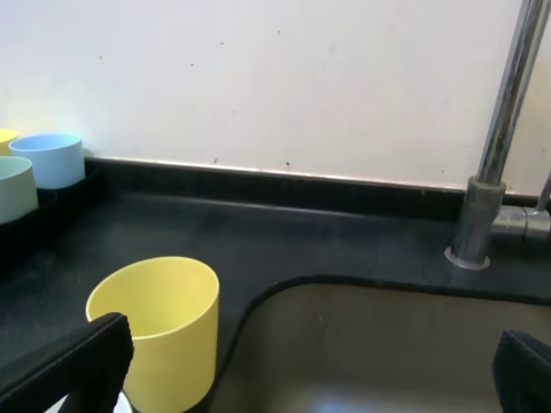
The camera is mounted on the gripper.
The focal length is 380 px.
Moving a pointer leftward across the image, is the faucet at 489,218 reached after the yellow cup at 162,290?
No.
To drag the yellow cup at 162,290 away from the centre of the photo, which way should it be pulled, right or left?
Left.
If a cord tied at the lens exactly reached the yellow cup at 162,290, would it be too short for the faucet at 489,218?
Yes.
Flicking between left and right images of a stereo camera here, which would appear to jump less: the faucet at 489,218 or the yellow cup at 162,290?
The faucet.
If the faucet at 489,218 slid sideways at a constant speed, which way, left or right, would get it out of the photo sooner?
Right.
